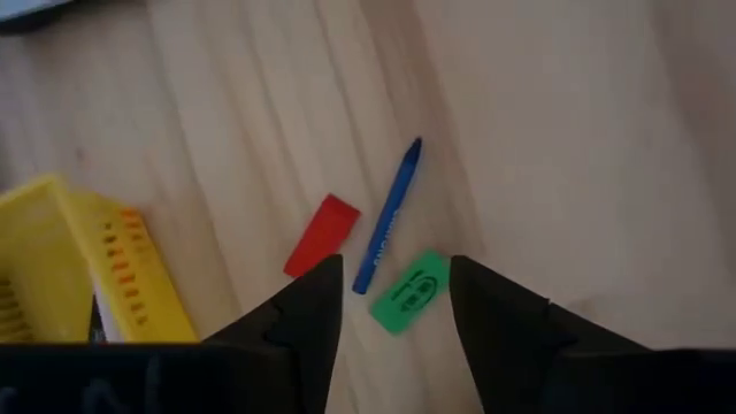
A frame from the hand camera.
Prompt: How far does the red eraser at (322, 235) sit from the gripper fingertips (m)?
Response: 0.099 metres.

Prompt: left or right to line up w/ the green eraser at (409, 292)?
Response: Right.

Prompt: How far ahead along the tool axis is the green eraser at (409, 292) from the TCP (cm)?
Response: 7.6 centimetres.

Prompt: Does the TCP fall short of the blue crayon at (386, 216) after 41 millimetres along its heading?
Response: Yep.

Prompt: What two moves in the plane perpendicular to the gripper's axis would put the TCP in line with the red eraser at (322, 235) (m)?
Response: 0.036 metres to the left and 0.026 metres down.

